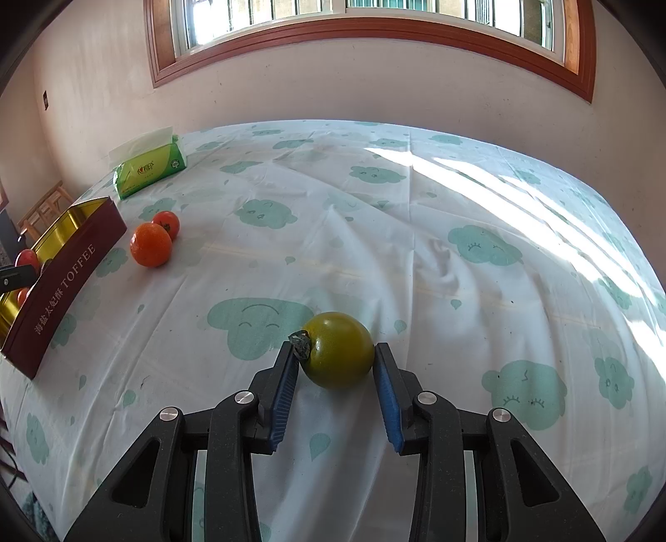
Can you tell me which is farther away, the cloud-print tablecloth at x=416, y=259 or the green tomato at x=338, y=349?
the cloud-print tablecloth
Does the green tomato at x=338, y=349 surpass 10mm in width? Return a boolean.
true
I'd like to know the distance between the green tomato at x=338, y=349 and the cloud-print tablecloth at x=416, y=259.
103mm
